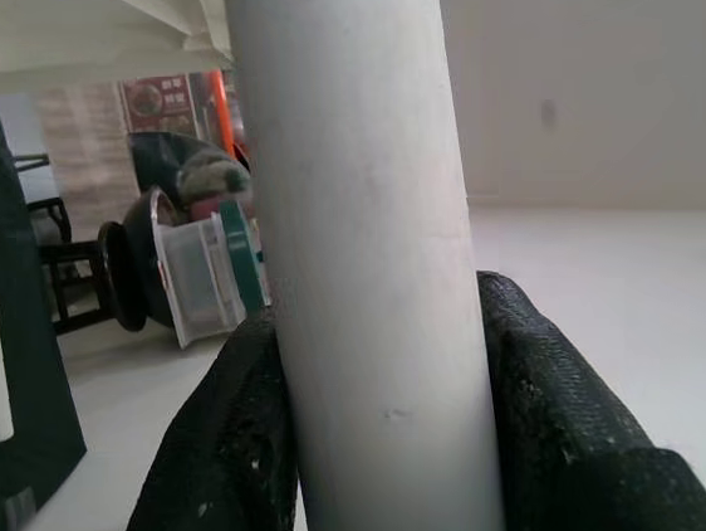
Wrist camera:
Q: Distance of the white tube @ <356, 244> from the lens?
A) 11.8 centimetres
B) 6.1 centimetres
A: B)
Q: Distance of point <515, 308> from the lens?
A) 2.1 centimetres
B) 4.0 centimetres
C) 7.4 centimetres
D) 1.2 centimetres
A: C)
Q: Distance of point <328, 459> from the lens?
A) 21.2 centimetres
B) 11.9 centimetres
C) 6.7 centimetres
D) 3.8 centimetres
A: C)
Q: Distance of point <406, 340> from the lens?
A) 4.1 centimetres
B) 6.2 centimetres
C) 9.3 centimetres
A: B)
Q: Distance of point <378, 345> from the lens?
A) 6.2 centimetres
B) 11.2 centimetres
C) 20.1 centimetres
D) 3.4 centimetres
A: A)
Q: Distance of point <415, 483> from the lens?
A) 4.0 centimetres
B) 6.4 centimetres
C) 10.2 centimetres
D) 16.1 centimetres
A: B)
